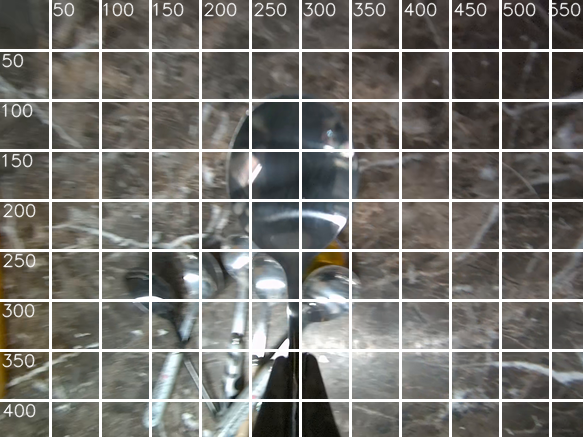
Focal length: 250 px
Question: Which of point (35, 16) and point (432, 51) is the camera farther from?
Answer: point (35, 16)

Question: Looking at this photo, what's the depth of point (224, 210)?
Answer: approximately 202 millimeters

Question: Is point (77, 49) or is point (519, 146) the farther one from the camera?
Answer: point (77, 49)

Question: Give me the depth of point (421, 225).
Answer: approximately 170 millimeters

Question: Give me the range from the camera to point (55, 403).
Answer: approximately 269 millimeters

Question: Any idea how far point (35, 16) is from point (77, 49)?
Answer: approximately 53 millimeters

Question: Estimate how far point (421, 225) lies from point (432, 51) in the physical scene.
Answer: approximately 104 millimeters

